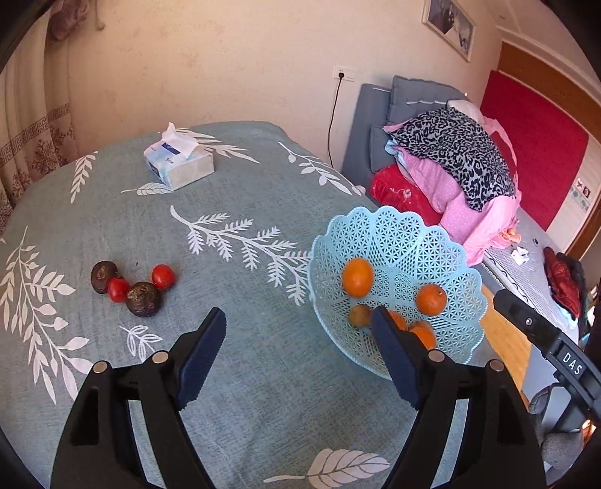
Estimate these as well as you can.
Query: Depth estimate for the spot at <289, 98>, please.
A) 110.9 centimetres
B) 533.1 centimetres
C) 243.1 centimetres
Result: A) 110.9 centimetres
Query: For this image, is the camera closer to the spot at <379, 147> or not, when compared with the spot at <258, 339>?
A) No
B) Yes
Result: A) No
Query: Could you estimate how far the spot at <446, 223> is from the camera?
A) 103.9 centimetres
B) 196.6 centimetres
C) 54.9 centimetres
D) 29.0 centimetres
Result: A) 103.9 centimetres
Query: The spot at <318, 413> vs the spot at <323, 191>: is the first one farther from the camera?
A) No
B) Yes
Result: A) No
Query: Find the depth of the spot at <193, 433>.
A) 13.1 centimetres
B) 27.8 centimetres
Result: A) 13.1 centimetres
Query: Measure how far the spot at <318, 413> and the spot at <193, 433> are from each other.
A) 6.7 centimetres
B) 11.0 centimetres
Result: B) 11.0 centimetres
